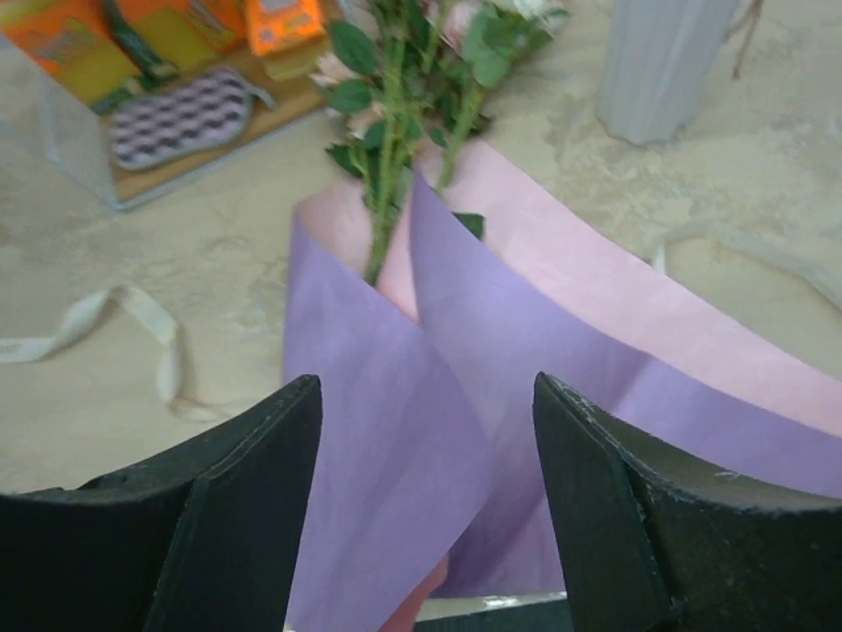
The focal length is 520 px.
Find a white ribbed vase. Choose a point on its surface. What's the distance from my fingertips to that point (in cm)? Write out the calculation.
Where the fingertips would meet: at (426, 386), depth ≈ 14.9 cm
White ribbed vase: at (665, 42), depth ≈ 35.0 cm
Ahead = object depth - fingertip depth = 35.0 - 14.9 = 20.1 cm
Right of the fingertips ≈ 16.1 cm
Down from the fingertips ≈ -21.0 cm
Total distance = sqrt(ahead^2 + right^2 + down^2) = sqrt(20.1^2 + 16.1^2 + (-21.0)^2) = 33.2 cm
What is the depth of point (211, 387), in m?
0.456
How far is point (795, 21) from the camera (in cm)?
46.5
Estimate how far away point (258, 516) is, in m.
0.095
